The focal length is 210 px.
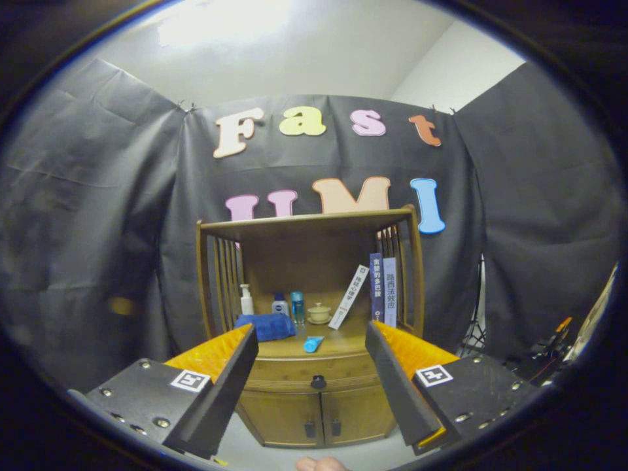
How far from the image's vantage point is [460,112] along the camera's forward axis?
40.80 inches

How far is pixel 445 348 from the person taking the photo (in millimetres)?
877

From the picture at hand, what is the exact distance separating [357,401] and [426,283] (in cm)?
67.6

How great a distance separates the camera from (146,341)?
552 mm

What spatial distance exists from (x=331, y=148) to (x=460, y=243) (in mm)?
836

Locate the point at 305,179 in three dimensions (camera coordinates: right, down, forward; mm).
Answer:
(-38, -281, 908)

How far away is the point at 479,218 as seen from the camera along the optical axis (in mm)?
953

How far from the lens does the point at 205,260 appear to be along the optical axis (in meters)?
0.490

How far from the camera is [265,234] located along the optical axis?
2.255 feet

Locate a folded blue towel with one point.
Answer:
(265, 326)

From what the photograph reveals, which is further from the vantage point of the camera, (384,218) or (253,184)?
(253,184)

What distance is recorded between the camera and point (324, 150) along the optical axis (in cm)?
95.4

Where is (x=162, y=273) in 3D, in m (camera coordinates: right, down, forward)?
(-0.629, 0.175, 0.715)

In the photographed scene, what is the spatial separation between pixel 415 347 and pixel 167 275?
914mm

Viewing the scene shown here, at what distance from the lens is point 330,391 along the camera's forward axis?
403 mm

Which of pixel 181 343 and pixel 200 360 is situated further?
pixel 181 343

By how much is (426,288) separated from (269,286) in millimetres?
699

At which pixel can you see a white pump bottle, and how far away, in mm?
(246, 301), 699 mm

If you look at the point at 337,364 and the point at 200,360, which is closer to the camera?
the point at 200,360
